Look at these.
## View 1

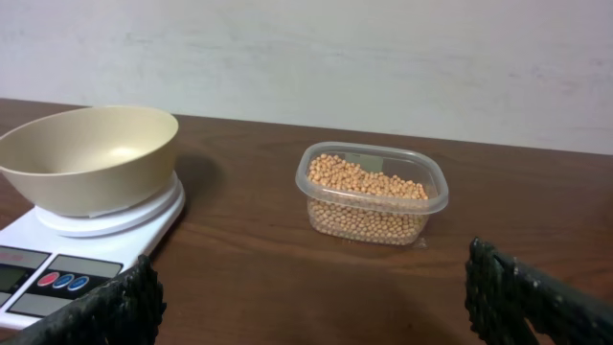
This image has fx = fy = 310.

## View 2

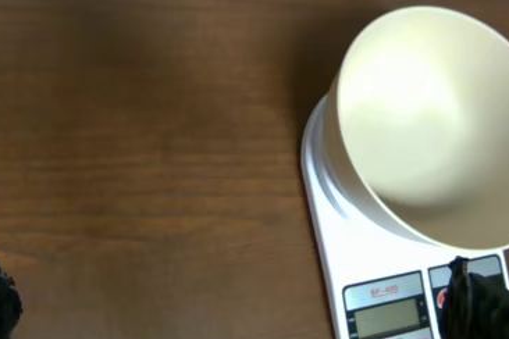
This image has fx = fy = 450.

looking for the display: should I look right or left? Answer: Right.
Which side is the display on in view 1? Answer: Left.
